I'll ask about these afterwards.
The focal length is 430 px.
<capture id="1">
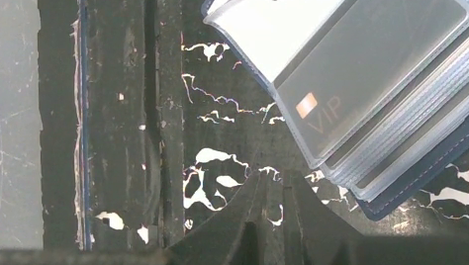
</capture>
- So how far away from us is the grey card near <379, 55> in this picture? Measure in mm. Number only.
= 171
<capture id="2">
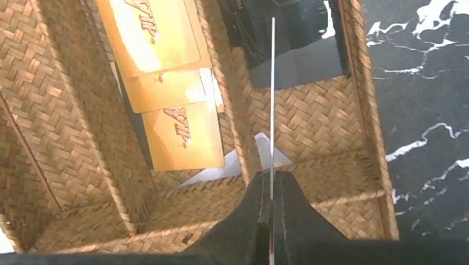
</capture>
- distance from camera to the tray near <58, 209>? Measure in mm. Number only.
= 355
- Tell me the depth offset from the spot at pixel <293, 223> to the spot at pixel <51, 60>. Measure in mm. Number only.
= 219
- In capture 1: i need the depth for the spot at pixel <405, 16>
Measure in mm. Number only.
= 165
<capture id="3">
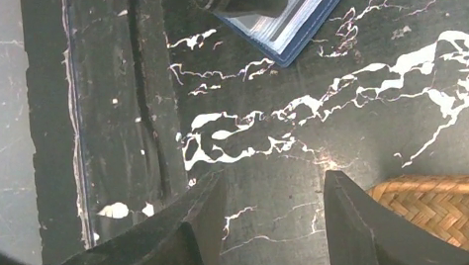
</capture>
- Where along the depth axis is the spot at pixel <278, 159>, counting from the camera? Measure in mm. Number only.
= 299
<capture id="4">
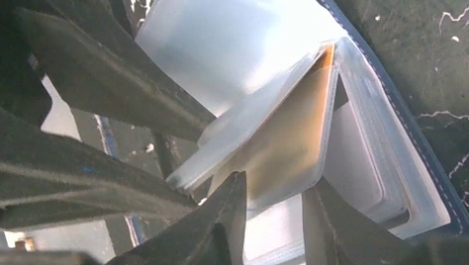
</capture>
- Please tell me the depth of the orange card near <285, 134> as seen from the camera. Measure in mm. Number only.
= 147
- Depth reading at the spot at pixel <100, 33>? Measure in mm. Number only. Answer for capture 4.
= 157
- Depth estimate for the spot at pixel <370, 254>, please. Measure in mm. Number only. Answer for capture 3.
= 73
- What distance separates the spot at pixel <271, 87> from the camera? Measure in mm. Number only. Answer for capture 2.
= 297
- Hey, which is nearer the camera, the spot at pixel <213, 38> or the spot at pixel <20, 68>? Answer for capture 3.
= spot at pixel <213, 38>
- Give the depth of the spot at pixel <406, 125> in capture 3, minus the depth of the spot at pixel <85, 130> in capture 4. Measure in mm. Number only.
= -126
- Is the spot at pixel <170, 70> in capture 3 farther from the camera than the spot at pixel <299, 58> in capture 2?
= yes
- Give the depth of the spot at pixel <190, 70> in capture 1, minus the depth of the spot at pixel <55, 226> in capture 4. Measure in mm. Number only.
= 96
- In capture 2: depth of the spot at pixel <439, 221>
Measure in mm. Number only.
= 339
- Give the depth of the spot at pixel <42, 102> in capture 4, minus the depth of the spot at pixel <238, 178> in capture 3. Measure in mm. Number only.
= -124
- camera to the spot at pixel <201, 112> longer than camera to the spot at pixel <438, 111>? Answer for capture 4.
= yes
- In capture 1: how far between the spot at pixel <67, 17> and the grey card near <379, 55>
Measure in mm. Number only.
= 256
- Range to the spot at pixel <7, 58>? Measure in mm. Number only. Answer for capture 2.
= 312
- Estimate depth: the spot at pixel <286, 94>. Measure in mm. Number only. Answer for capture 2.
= 304
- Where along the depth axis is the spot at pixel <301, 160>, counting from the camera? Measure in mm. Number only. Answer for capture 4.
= 133
